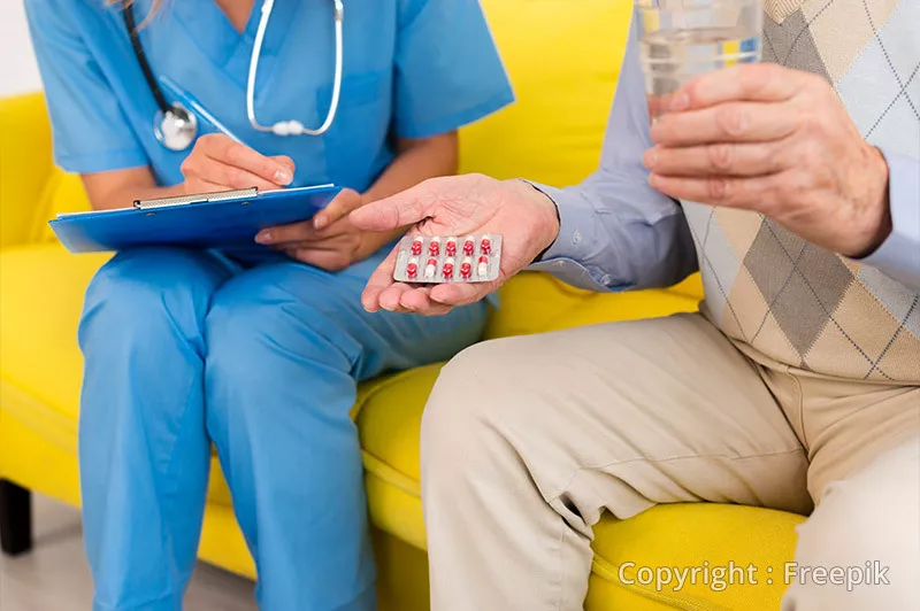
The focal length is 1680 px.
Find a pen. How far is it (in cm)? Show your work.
Location: (197, 107)
Edges: (160, 77), (251, 147)
Apparent size = sqrt((251 - 160)**2 + (147 - 77)**2) = 115 px
Actual size ~ 11.9 cm
Distance from the camera = focal length * actual size / apparent size = 1680 * 11.9 / 115 = 173.8 cm
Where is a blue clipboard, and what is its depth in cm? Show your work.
Location: (191, 219)
Edges: (58, 236), (340, 190)
Apparent size = sqrt((340 - 58)**2 + (236 - 190)**2) = 286 px
Actual size ~ 26.4 cm
Distance from the camera = focal length * actual size / apparent size = 1680 * 26.4 / 286 = 155.1 cm
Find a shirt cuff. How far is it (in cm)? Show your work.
Location: (573, 245)
Edges: (554, 187), (588, 289)
Apparent size = sqrt((588 - 554)**2 + (289 - 187)**2) = 108 px
Actual size ~ 9.4 cm
Distance from the camera = focal length * actual size / apparent size = 1680 * 9.4 / 108 = 146.2 cm
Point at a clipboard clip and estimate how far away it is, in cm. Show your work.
Location: (196, 199)
Edges: (135, 206), (258, 191)
Apparent size = sqrt((258 - 135)**2 + (206 - 191)**2) = 124 px
Actual size ~ 11.0 cm
Distance from the camera = focal length * actual size / apparent size = 1680 * 11.0 / 124 = 149.0 cm
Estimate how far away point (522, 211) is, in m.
1.419
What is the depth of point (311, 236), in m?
1.674
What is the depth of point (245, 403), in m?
1.558
